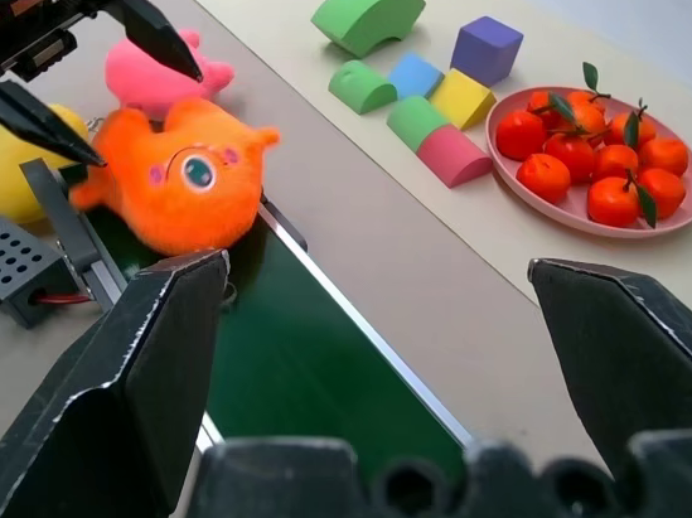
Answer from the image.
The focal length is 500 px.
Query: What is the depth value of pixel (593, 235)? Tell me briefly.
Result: Looking through the camera, pixel (593, 235) is about 38.9 centimetres away.
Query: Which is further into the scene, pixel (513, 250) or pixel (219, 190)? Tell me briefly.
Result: Depth comparison of pixel (513, 250) and pixel (219, 190): the farther is pixel (513, 250).
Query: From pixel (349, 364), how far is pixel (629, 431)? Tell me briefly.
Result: Measured point to point, pixel (349, 364) and pixel (629, 431) are 15.8 centimetres apart.
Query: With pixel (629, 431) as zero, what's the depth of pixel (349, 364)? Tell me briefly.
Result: The difference in camera distance, pixel (349, 364) minus pixel (629, 431), is 15.1 centimetres.
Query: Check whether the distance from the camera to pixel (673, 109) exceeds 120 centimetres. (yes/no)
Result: No.
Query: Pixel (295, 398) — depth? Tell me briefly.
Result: The camera is separated from pixel (295, 398) by 21.1 centimetres.
